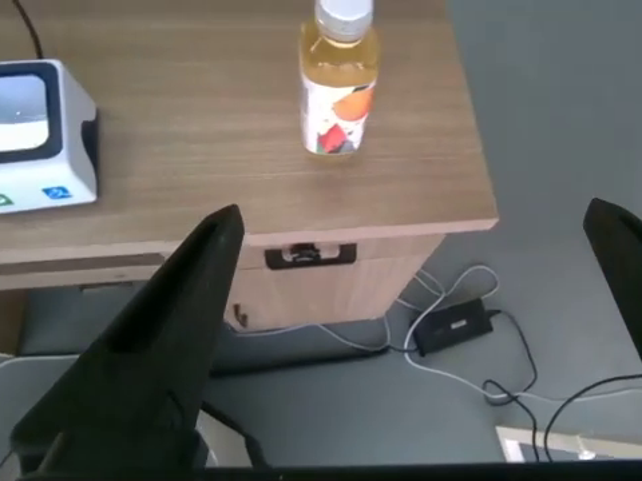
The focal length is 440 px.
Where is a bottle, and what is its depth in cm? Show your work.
Location: (339, 46)
Endpoints: (302, 77), (376, 77)
Size in the image = 376 - 302 = 74 px
Actual size ~ 5.6 cm
Distance from the camera = focal length * actual size / size in the image = 440 * 5.6 / 74 = 33.3 cm
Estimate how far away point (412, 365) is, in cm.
108.1
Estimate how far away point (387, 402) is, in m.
1.043
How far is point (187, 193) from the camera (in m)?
0.412
